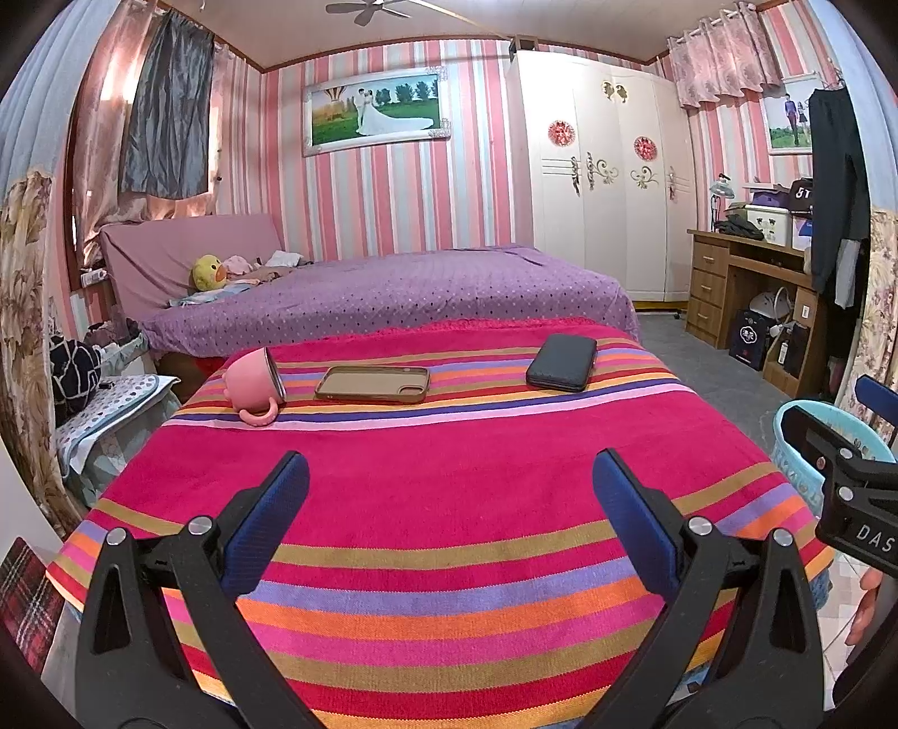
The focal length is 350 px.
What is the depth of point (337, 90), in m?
2.365
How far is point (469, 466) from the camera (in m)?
0.299
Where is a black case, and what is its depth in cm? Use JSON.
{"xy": [561, 361], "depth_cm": 45.5}
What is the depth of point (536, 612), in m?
0.161
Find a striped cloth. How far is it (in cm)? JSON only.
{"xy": [438, 494], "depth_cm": 26.8}
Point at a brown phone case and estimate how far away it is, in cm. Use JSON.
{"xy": [372, 384], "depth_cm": 45.4}
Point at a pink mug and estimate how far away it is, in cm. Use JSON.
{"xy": [254, 386], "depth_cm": 37.7}
